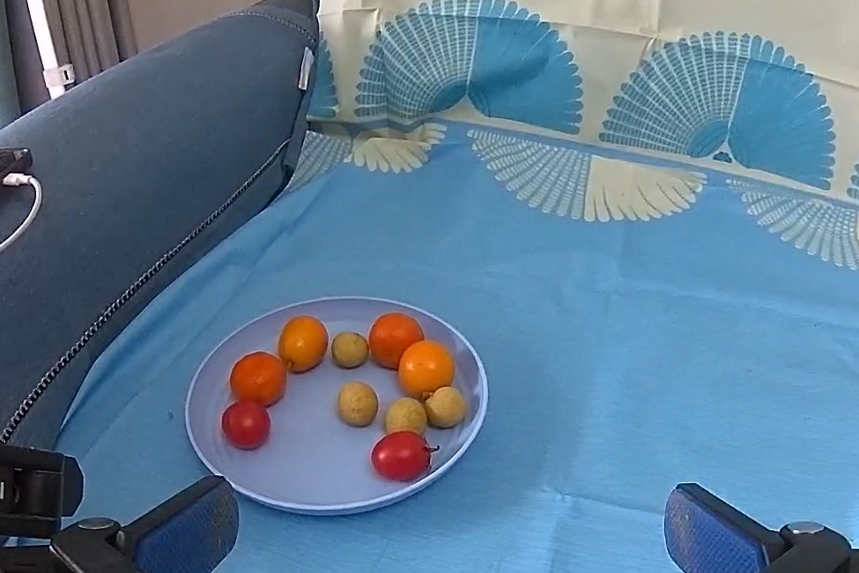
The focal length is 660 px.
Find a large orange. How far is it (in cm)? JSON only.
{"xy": [393, 333], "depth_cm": 44.8}
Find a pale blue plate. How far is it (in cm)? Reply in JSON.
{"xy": [314, 461], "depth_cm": 39.2}
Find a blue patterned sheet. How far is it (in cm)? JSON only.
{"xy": [774, 349], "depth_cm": 47.2}
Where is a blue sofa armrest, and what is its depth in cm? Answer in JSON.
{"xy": [152, 159], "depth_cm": 49.7}
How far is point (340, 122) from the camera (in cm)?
73.2
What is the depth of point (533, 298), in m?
0.524
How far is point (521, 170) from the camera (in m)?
0.665
